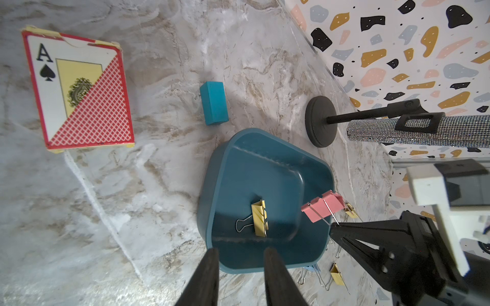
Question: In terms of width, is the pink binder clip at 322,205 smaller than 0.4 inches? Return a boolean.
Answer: false

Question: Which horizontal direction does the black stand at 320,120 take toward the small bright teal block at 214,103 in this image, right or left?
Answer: left

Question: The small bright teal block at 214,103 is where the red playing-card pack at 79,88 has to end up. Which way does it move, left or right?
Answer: right

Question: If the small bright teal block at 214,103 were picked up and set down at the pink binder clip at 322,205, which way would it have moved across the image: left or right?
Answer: right

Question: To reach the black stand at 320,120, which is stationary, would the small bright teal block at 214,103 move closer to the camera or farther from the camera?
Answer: farther

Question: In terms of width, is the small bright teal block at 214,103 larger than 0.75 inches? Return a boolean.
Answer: true

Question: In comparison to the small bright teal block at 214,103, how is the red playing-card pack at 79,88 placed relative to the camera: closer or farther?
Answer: closer

